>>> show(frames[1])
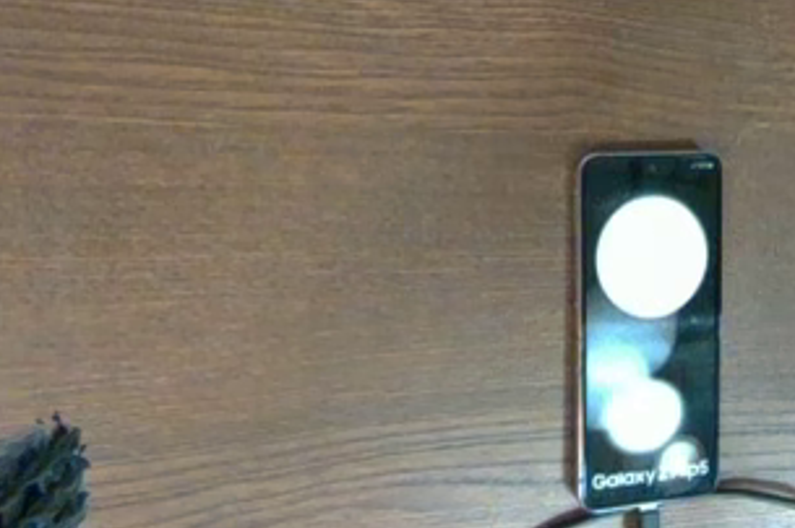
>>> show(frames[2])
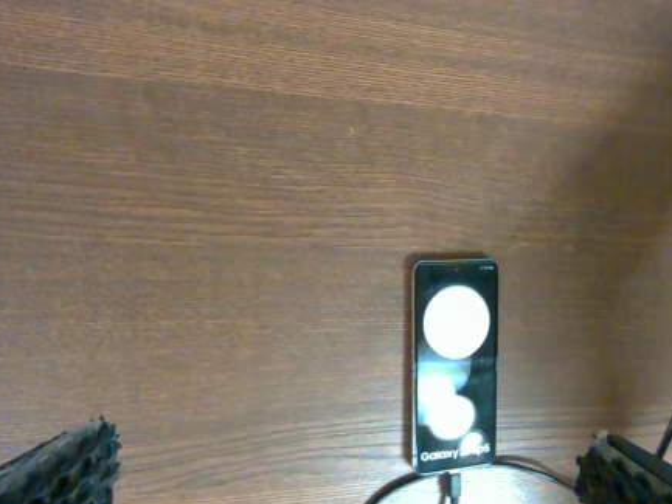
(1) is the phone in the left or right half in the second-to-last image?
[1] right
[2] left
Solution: 1
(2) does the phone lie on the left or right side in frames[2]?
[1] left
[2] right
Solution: 2
